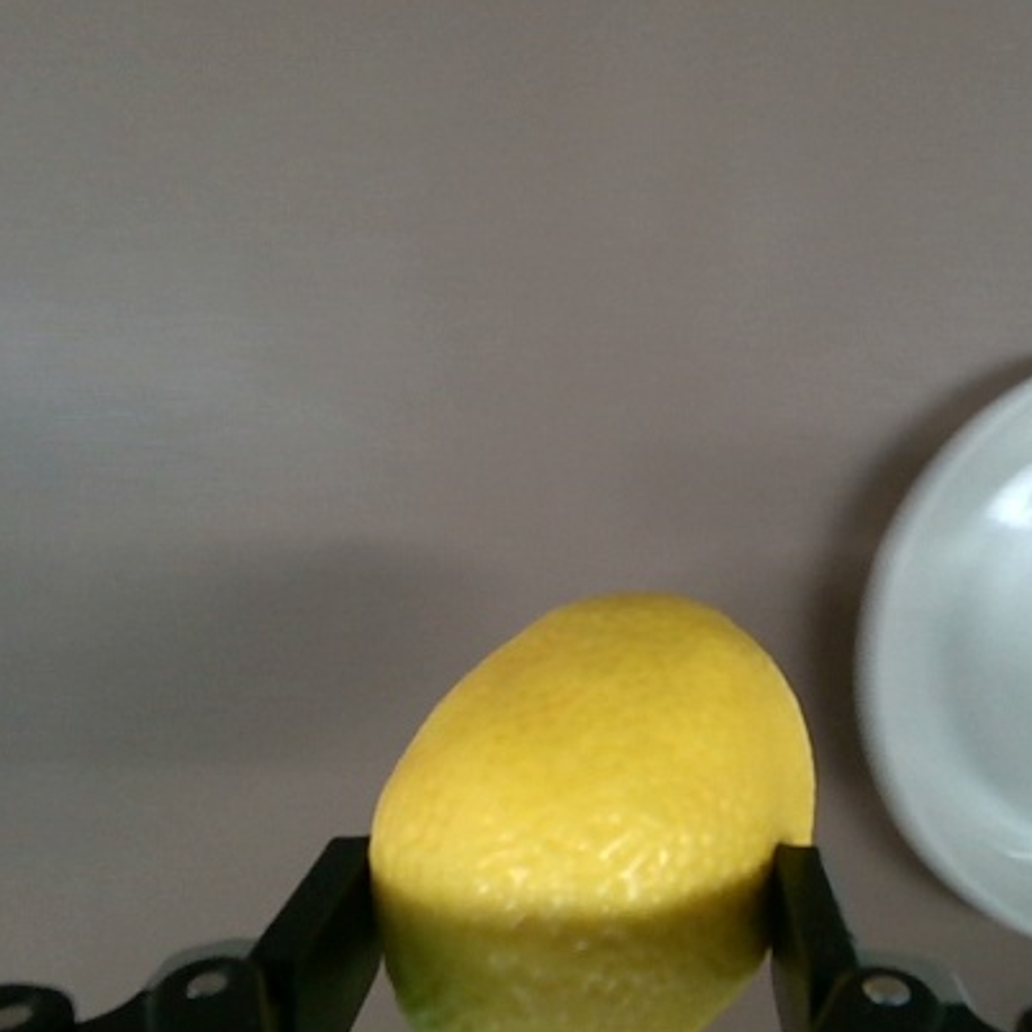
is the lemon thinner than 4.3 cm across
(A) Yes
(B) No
(B) No
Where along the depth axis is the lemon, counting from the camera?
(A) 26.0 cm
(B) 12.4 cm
(B) 12.4 cm
